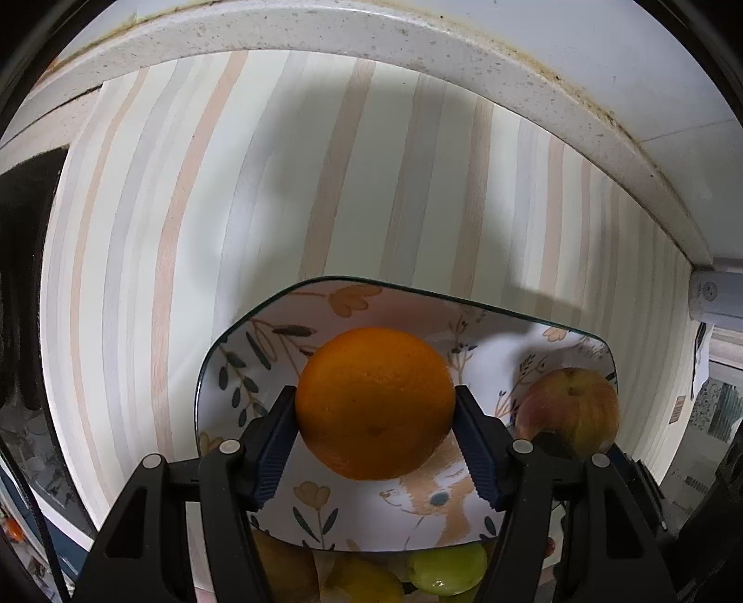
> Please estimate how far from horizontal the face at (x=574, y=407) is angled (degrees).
63 deg.
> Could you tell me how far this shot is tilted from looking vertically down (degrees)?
10 deg.
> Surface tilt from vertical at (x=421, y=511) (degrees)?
66 deg.
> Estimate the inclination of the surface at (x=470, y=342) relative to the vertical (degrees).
58 deg.
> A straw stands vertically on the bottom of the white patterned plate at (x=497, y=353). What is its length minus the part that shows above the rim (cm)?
2.1 centimeters.
